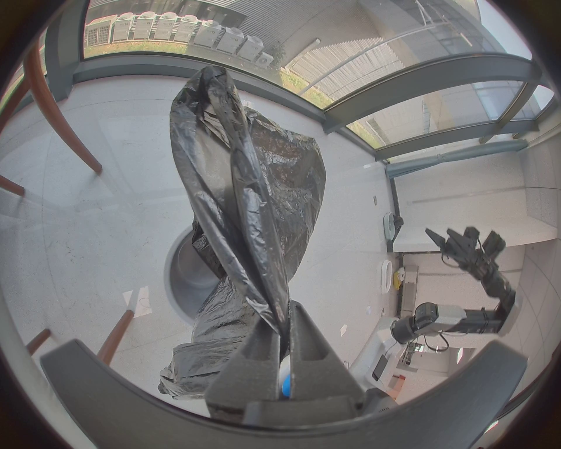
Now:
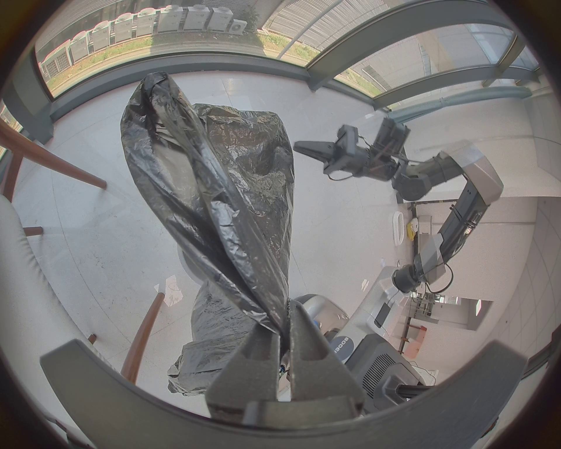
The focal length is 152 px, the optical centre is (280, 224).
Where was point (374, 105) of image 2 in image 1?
[376, 156]
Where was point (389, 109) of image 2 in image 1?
[388, 162]
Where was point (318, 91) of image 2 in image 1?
[330, 134]
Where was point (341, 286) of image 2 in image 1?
[327, 332]
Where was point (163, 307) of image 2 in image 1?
[131, 327]
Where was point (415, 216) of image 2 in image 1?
[401, 265]
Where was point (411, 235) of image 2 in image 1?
[397, 283]
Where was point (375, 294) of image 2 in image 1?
[373, 345]
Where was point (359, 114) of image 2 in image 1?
[362, 162]
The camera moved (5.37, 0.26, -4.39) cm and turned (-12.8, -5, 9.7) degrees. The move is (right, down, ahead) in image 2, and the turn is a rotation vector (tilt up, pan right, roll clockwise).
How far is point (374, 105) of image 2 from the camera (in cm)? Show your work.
Match in image 1: (376, 156)
Lens distortion: too large to triangulate
Estimated depth ≈ 150.5 cm
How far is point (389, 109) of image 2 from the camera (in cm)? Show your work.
Match in image 1: (388, 162)
Lens distortion: too large to triangulate
Estimated depth ≈ 179.9 cm
